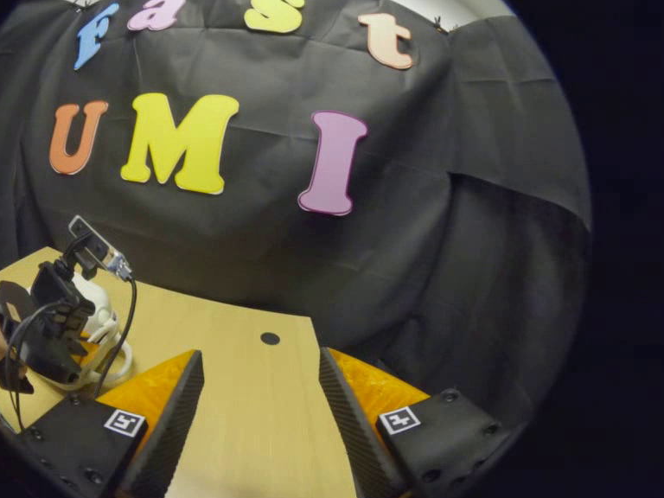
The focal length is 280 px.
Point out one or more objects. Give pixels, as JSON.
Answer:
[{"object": "suitcase", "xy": [102, 322]}]

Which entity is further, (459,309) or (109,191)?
(459,309)

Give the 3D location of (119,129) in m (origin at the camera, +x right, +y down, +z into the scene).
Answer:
(-0.608, -0.410, 0.552)

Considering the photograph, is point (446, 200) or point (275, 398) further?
point (446, 200)

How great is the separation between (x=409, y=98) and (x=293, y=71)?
14.68 inches

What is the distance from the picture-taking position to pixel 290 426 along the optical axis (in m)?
0.423

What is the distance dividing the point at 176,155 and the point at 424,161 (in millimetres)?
757

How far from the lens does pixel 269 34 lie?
1.856 feet

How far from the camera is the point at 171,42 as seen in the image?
491 mm

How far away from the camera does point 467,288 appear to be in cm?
80.8

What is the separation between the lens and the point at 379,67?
0.677m

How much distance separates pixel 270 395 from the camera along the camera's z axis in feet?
1.614

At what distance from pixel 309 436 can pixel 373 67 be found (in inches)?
42.95

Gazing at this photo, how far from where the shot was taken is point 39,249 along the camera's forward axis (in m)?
0.596

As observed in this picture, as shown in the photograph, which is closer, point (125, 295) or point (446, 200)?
point (125, 295)

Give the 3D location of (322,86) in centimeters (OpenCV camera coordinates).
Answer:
(0.2, -52.2, 65.9)

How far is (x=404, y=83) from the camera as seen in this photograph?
0.706 metres

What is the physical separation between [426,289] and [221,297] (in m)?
0.703
